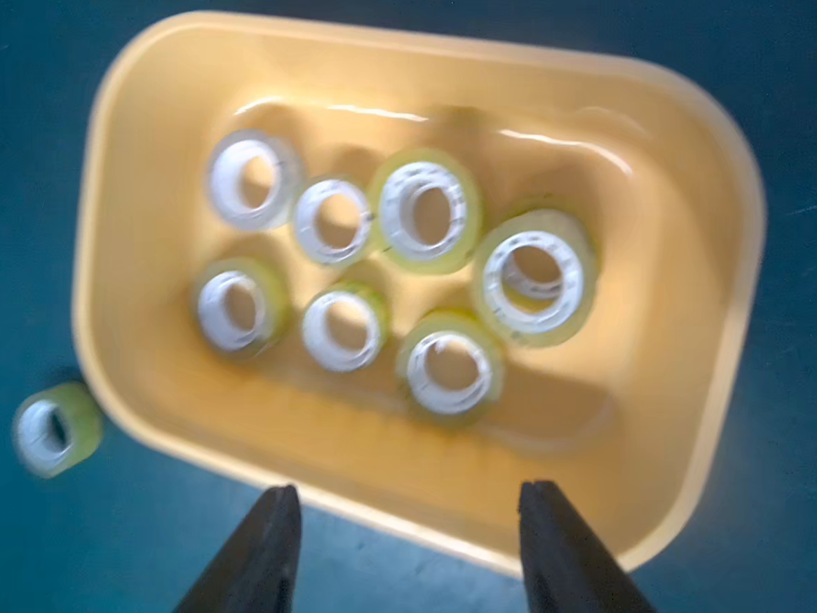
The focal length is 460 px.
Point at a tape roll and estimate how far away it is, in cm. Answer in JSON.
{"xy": [56, 422], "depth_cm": 26.9}
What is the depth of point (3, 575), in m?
0.300
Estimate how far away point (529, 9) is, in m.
0.203
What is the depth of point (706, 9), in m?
0.187
